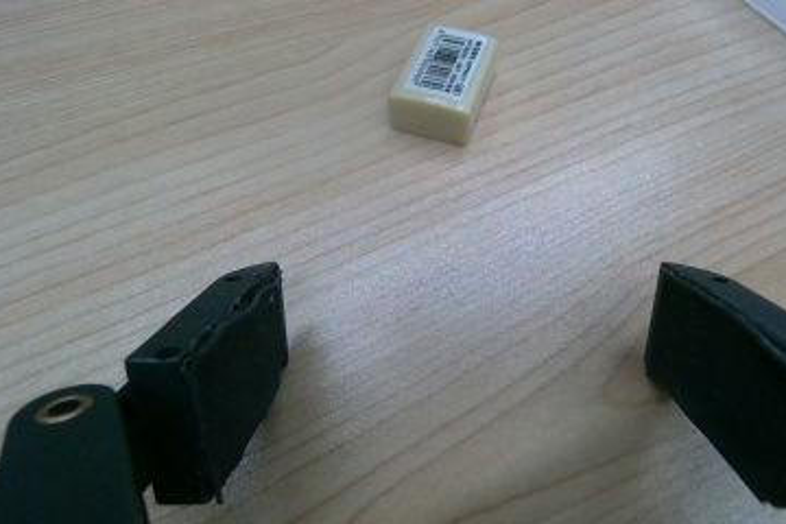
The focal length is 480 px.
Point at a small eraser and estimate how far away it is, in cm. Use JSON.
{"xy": [437, 94], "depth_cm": 12.3}
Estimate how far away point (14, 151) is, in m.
0.132
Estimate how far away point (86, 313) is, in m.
0.109
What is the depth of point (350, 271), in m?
0.114
